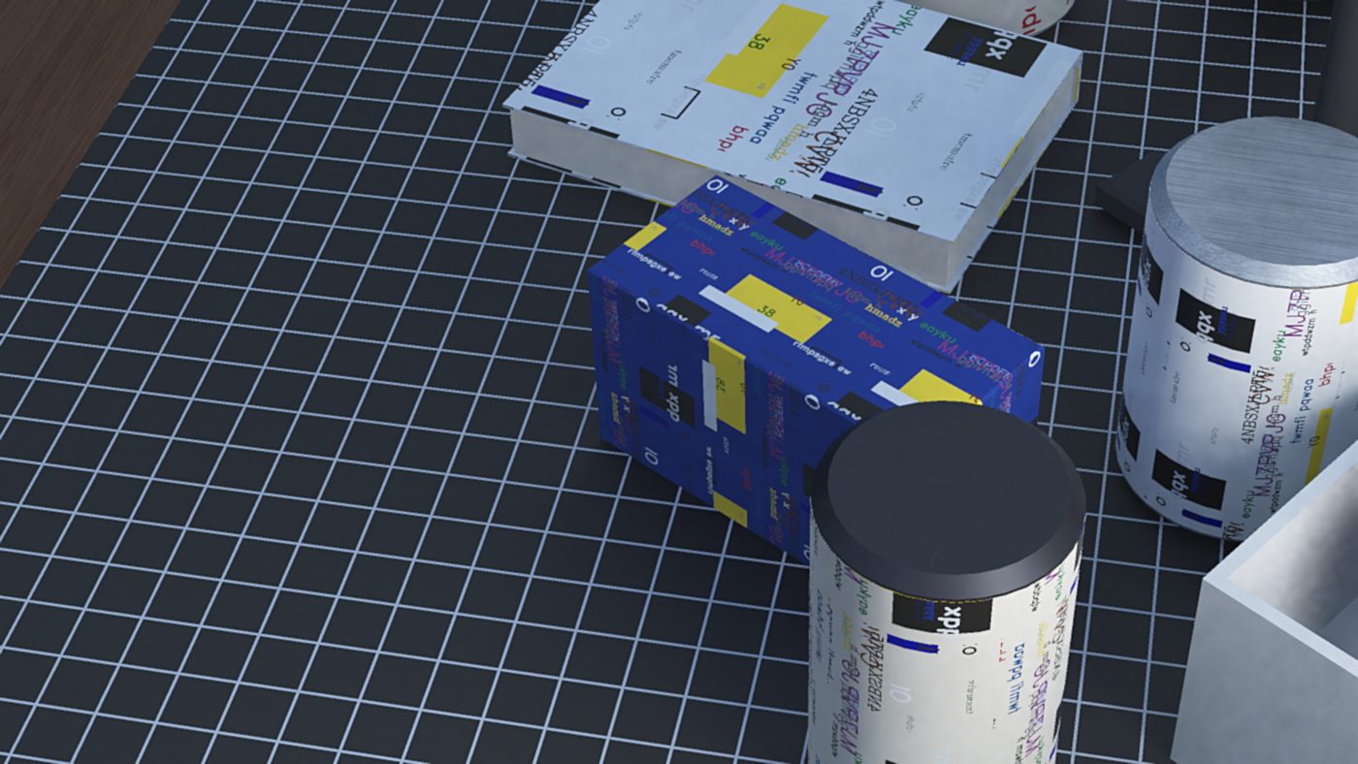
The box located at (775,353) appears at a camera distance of 67.9 centimetres.
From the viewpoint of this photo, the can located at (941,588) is 55.0 centimetres away.
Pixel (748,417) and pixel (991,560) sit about 15.3 centimetres from each other.
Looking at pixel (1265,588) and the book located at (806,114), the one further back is the book located at (806,114).
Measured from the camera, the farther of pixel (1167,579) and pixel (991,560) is pixel (1167,579).
